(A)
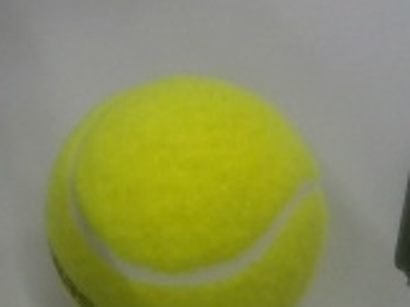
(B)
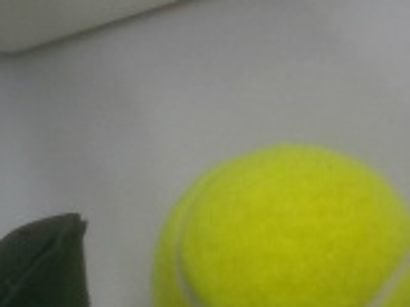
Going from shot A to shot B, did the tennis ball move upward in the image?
no
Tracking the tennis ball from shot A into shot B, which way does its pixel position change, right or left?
right
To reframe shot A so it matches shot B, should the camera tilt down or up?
up
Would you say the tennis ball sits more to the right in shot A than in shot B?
no
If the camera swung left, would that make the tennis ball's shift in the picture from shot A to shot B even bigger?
yes
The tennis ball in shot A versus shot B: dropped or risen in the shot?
risen
